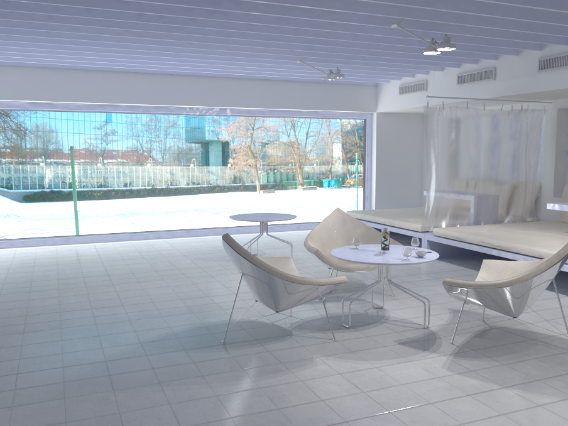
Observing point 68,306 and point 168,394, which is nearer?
point 168,394

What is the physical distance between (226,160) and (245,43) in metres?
4.58

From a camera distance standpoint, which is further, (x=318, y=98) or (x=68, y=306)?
(x=318, y=98)

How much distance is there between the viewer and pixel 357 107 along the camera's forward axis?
946cm

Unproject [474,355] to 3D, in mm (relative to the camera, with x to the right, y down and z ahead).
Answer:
(1223, 920, 3558)

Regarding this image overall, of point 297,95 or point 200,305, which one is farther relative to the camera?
point 297,95

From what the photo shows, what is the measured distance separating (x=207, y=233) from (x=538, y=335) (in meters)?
5.77

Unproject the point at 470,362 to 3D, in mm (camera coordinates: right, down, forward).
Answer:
(1163, 933, 3441)

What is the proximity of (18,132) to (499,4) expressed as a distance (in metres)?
7.58

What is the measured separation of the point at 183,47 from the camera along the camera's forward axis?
616 centimetres

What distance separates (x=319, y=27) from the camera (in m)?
5.25

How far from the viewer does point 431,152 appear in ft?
22.2

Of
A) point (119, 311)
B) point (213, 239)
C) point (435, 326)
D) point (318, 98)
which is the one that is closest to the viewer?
point (435, 326)

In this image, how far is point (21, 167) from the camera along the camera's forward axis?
921cm

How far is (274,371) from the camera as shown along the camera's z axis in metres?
3.32

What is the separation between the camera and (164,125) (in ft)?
32.9

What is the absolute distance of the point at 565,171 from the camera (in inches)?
295

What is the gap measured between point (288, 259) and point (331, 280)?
2.72 ft

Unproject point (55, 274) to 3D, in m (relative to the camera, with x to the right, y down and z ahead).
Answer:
(-2.46, 0.67, 6.04)

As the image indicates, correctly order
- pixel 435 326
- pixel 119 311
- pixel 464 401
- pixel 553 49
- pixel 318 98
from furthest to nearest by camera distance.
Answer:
pixel 318 98, pixel 553 49, pixel 119 311, pixel 435 326, pixel 464 401

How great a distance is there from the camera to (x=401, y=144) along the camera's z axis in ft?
32.4

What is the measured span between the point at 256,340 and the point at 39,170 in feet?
22.5

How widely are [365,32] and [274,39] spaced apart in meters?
0.98
